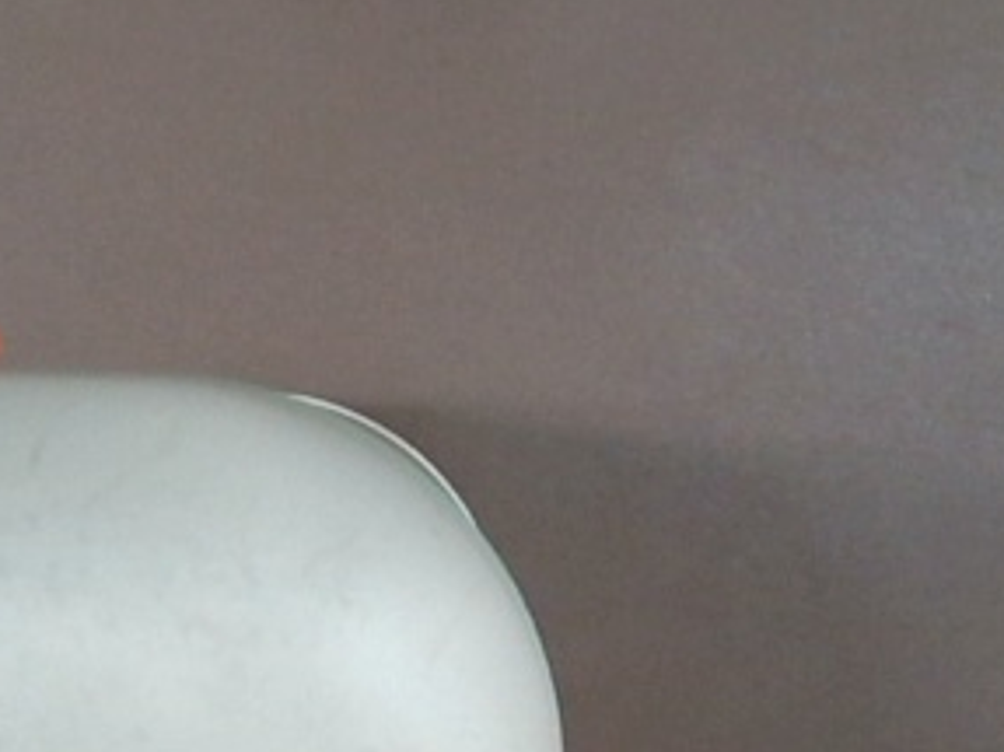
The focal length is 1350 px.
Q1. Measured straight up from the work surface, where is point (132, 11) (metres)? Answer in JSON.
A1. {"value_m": 0.000}

